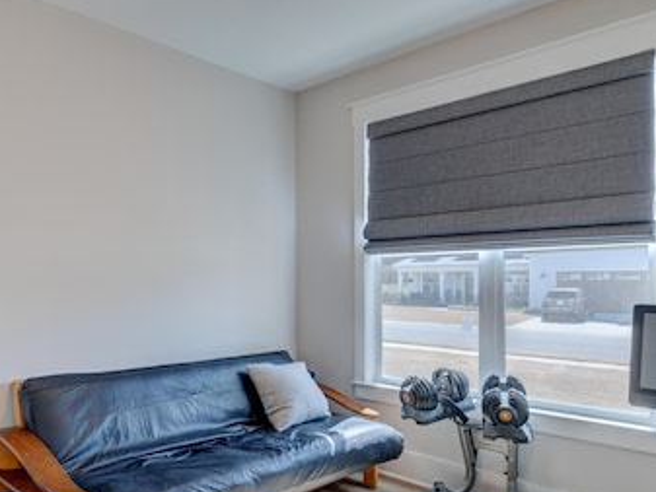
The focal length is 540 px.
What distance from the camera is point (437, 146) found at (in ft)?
11.6

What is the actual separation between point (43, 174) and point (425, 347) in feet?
8.37

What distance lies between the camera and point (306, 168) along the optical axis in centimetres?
421

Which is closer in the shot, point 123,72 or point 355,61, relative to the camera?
point 123,72

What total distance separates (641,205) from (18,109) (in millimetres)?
3089

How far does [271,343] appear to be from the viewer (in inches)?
155

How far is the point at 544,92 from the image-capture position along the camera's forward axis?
317 centimetres

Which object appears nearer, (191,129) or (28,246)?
(28,246)

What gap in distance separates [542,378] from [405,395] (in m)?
0.77

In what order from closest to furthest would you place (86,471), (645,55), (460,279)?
(86,471) < (645,55) < (460,279)

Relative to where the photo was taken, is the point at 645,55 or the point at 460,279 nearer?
the point at 645,55

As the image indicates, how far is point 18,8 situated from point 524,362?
11.0 feet

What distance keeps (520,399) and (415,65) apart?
2.14 m

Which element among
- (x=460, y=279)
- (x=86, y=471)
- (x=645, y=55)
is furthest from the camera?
(x=460, y=279)

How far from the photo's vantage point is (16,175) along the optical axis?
2.61 m

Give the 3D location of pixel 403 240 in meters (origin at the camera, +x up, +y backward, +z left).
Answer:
(0.02, -3.60, -0.46)

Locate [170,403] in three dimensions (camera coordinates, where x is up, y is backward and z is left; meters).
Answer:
(-0.90, -2.89, 0.91)

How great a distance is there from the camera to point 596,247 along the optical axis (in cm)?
304

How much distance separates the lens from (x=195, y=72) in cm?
357

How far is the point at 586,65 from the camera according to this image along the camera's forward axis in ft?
10.1

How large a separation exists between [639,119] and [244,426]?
8.54 ft

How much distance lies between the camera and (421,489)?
3.37 meters

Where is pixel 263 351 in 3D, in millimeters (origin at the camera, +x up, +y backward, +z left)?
(-784, -3887, 490)
